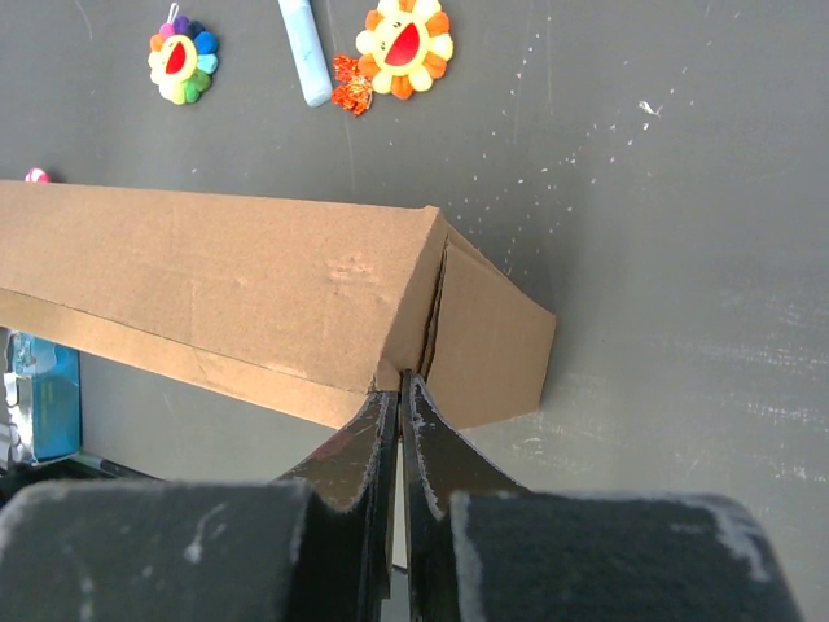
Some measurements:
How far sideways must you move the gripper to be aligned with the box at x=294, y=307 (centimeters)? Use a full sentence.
I need to move sideways to line up with the box at x=294, y=307, and the move is 3.0 centimeters to the left.
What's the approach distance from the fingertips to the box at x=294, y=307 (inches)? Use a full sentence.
In the pointing direction, the distance still to close between the jaws and the box at x=294, y=307 is 0.6 inches.
